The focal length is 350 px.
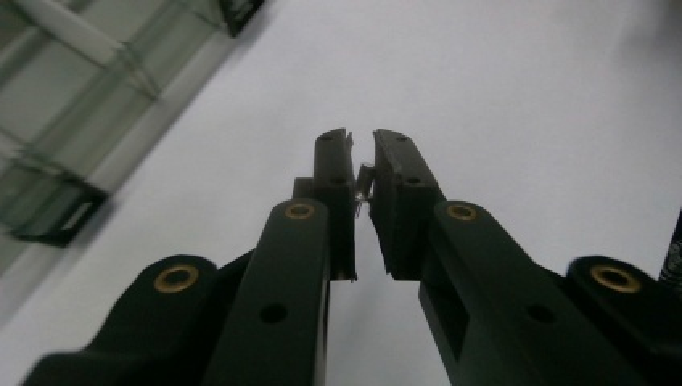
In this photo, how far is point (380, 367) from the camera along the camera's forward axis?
152 mm

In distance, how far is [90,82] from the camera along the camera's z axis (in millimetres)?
155

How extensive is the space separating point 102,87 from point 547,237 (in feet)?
0.681

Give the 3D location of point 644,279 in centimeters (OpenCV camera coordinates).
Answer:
(5.5, 1.6, 6.2)

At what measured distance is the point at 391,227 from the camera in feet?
0.304

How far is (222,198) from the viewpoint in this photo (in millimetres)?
155

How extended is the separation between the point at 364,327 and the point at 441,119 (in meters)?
0.110

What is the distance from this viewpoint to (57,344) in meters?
0.134

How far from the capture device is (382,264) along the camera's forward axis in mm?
161

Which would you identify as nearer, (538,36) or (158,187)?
(158,187)

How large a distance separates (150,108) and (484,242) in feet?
0.499

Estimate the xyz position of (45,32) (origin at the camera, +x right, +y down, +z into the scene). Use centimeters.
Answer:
(-13.2, -7.2, 15.5)

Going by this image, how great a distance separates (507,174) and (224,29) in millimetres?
160

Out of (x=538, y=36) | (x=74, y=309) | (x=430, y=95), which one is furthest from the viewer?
(x=538, y=36)

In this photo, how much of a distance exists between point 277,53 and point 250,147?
5.1cm

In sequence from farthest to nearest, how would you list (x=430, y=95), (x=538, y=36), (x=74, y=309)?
(x=538, y=36), (x=430, y=95), (x=74, y=309)

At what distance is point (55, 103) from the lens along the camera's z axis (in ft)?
0.493

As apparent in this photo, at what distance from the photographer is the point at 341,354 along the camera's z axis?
0.151 m

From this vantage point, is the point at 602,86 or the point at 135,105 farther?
the point at 602,86

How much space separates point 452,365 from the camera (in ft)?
0.240

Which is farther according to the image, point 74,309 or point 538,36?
point 538,36

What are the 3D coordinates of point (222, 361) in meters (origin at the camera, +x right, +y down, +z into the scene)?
(-0.016, 0.023, 0.047)

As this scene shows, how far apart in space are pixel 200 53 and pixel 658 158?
0.857ft
